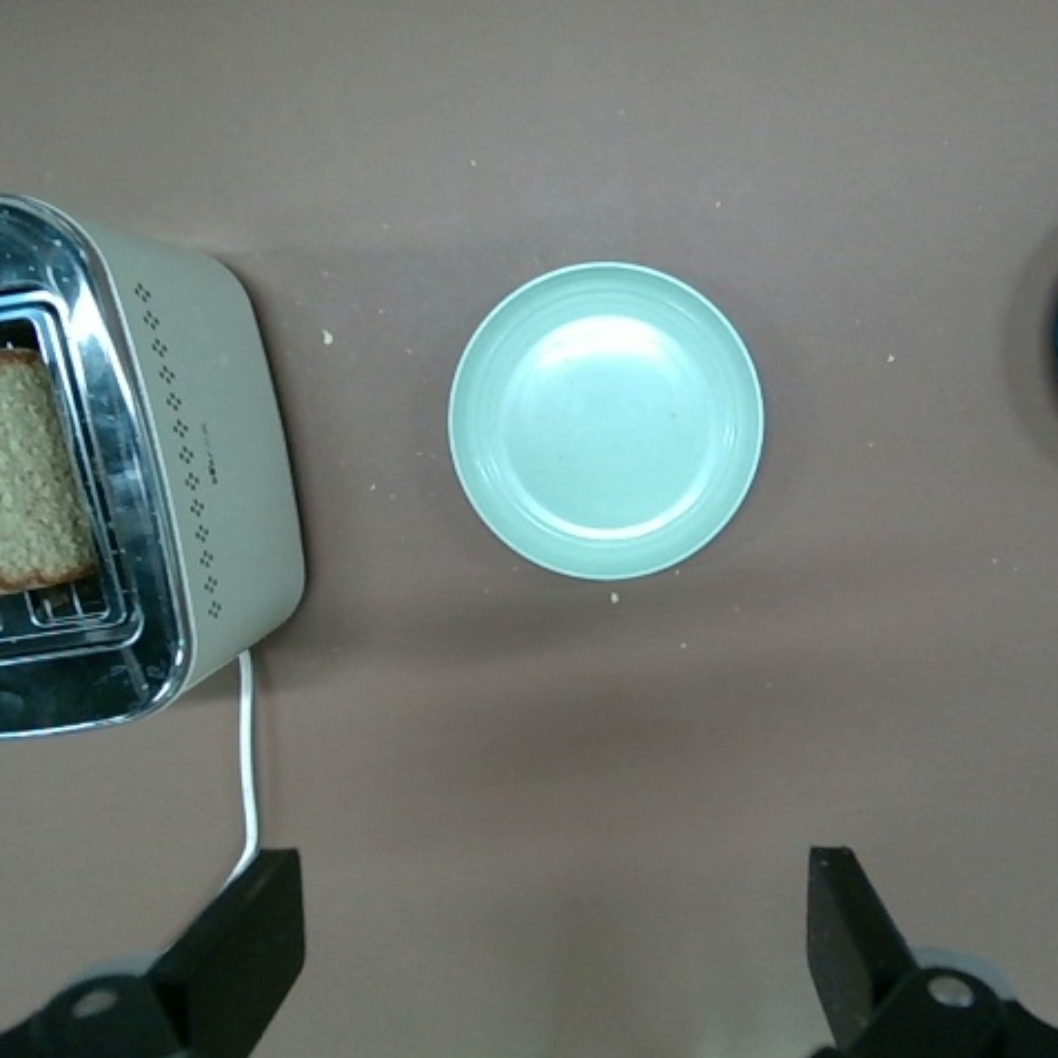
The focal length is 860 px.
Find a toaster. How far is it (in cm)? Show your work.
Position in the image: (140, 322)
Edge pixels: (99, 225), (99, 724)
Size in the image = 724 - 225 = 499 px
Real size ~ 23.7 cm
Distance from the camera = focal length * real size / size in the image = 860 * 23.7 / 499 = 40.8 cm
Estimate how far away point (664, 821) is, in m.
0.615
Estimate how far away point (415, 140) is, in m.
0.535
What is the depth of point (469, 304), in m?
0.553
